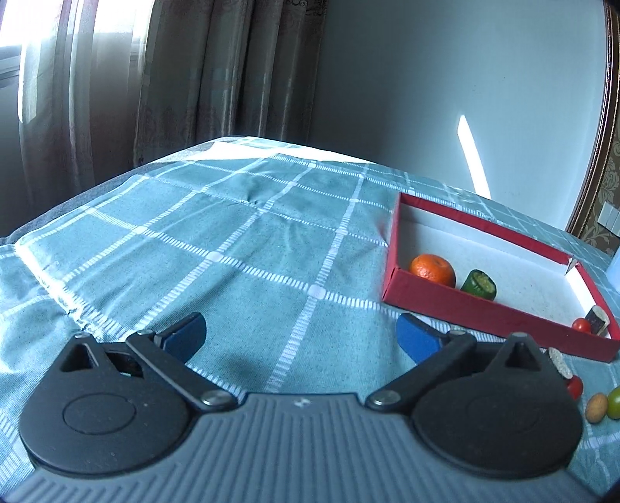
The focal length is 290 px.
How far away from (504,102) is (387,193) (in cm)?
86.3

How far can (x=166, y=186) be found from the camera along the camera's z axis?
1.121 feet

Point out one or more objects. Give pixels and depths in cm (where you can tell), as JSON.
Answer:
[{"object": "red tray", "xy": [500, 316], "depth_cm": 18.8}, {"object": "small tomato", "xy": [581, 325]}]

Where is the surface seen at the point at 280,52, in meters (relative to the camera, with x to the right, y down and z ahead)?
(-0.085, -0.772, 0.966)

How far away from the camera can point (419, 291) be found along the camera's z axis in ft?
0.672

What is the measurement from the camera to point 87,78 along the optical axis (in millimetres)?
455

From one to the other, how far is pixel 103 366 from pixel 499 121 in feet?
4.064

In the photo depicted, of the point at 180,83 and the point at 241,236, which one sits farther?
the point at 180,83

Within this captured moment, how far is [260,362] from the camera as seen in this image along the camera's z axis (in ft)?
0.521

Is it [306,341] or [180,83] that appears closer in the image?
[306,341]

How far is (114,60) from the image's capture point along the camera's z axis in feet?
1.699

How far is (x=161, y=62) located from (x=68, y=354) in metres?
0.834

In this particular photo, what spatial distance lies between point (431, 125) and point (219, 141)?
85.5cm

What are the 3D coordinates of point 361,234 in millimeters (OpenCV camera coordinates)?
(66, -12, 312)

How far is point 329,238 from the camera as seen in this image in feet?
0.968

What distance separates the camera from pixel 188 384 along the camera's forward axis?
0.064 meters

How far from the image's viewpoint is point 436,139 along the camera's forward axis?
1021 millimetres

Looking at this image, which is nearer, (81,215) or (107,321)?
(107,321)
